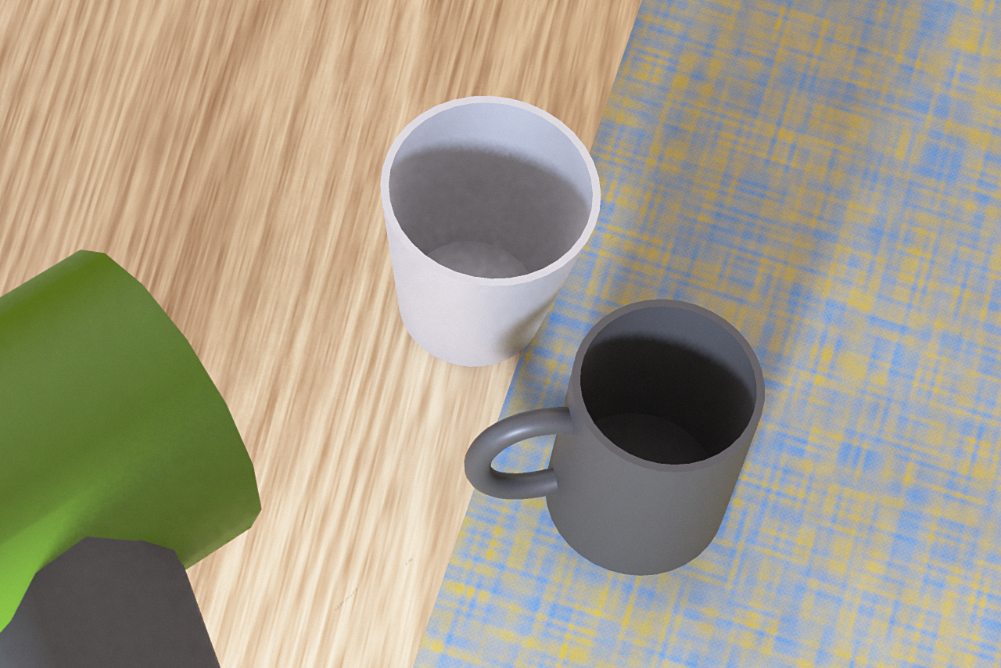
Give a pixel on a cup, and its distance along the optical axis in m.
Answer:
(484, 222), 1.225 m

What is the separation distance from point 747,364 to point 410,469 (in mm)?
146

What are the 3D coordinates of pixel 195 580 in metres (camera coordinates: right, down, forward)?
(-0.114, 0.092, 1.160)

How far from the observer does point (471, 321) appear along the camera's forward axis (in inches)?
45.90

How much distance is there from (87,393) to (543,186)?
0.57m

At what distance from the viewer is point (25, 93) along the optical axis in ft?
4.11

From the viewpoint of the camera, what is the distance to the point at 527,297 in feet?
3.77

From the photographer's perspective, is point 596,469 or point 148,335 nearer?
point 148,335

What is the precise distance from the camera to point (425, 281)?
3.768ft

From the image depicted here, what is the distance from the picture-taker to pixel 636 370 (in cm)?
117.3

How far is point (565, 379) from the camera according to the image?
47.79 inches

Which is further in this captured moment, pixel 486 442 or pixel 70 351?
pixel 486 442

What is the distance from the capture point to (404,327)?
121.9 centimetres

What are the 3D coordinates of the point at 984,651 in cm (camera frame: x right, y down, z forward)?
(18.4, 12.0, 117.5)

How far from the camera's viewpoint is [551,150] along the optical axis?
1.18 meters

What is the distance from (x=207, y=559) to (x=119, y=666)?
54.1 cm

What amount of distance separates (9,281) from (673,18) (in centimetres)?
30.1

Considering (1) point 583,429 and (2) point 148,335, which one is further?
(1) point 583,429
